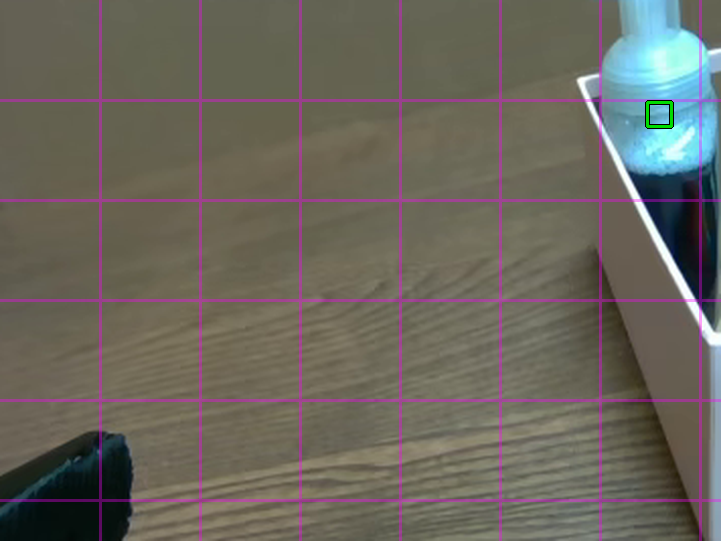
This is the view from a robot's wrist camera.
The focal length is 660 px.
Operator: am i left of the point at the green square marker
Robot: yes
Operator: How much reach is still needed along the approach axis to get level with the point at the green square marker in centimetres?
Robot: about 17.9cm
